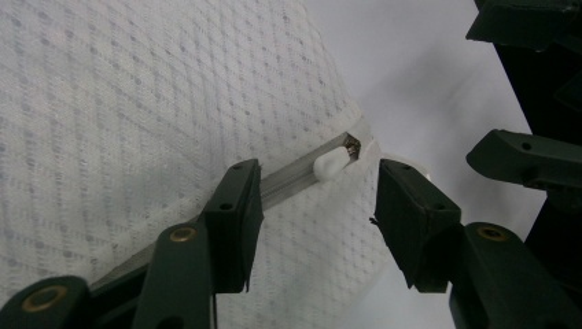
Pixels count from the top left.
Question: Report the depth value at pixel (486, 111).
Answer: 25 centimetres

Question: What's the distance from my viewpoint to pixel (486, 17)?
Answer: 15 centimetres

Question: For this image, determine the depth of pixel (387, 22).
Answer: 19 centimetres

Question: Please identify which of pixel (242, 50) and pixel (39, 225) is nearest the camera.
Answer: pixel (39, 225)

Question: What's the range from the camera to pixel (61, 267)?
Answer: 9 centimetres

